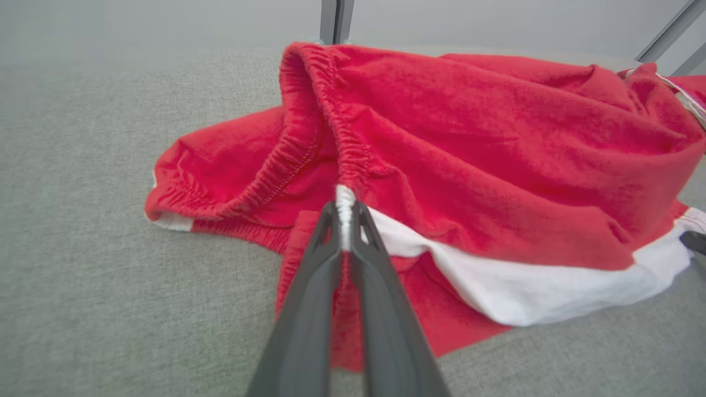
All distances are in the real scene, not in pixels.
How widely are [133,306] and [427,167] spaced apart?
14.0 centimetres

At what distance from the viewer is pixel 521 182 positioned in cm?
12.1

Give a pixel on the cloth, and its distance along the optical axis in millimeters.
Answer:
(486, 165), 122 millimeters

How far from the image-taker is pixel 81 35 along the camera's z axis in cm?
42.9

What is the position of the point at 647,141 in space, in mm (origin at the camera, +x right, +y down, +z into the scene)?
(136, -23, 117)

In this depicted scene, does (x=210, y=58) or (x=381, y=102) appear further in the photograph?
(x=210, y=58)

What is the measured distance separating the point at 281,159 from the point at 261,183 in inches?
0.57

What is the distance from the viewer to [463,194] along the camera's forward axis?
11.5 cm

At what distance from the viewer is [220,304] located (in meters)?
0.12

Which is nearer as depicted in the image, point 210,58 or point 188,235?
point 188,235

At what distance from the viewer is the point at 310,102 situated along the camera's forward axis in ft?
0.39

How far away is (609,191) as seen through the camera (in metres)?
0.12

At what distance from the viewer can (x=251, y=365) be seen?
0.11 meters

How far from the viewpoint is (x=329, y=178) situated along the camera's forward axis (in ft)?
0.41

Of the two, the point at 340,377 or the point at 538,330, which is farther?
the point at 538,330

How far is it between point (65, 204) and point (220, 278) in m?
0.10

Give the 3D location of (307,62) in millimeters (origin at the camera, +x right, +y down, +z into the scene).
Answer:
(-18, -52, 108)

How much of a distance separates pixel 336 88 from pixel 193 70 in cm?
17.9
